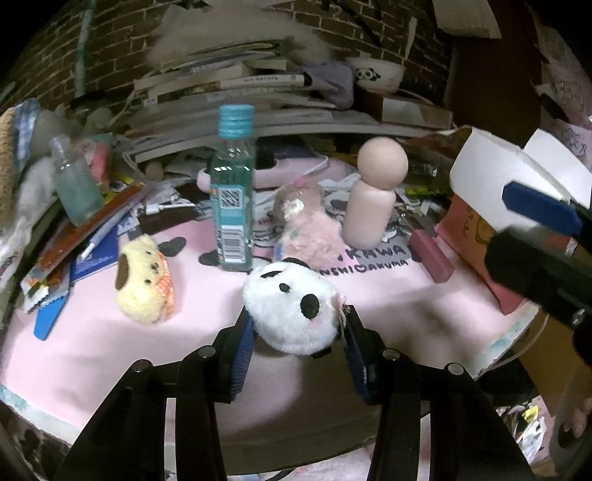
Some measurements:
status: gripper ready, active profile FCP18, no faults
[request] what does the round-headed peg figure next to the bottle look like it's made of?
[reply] pale, smooth wood
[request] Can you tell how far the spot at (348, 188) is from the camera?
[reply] I'd estimate 11.5 inches.
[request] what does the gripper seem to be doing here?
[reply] picking up a small plush toy
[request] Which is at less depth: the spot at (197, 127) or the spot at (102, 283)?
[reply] The spot at (102, 283) is nearer the lens.
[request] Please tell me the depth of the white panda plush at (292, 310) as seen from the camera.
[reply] Close to 4.1 inches.
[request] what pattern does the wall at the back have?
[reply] brick
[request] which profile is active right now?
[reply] the active profile is FCP18.
